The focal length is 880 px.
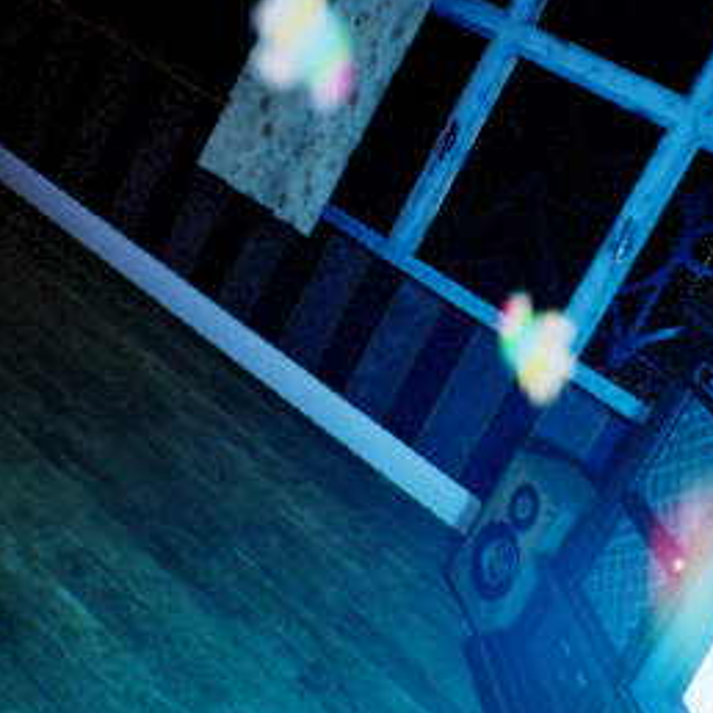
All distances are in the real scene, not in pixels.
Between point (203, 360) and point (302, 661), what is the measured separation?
1.74 meters

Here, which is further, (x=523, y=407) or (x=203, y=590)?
(x=523, y=407)

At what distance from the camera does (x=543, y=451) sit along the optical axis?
361 cm

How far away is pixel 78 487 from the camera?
2.93m

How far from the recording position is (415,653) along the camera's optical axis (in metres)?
2.97

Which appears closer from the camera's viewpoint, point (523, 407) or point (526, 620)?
point (526, 620)

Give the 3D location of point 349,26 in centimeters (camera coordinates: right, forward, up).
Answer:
(-3, 374, 147)

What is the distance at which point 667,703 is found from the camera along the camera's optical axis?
94.1 inches

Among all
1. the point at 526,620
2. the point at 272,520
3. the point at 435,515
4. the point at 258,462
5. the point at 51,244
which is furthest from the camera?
the point at 51,244

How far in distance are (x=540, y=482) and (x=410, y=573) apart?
61 centimetres

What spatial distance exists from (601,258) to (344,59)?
4.66ft

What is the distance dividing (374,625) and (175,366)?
4.94ft

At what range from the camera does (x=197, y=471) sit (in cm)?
331

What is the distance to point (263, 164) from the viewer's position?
4.00 m

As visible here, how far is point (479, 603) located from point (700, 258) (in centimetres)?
1459

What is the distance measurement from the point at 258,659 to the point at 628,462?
47.9 inches

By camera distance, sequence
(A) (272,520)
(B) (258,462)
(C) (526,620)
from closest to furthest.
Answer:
(C) (526,620)
(A) (272,520)
(B) (258,462)

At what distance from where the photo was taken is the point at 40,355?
11.5 ft

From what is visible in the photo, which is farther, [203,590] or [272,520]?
[272,520]

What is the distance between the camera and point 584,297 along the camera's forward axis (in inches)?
140

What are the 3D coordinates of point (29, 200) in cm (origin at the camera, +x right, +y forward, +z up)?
(-173, 484, 87)

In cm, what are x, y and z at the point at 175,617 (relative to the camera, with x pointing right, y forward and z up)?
(-48, 263, -69)

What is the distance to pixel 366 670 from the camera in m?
2.80
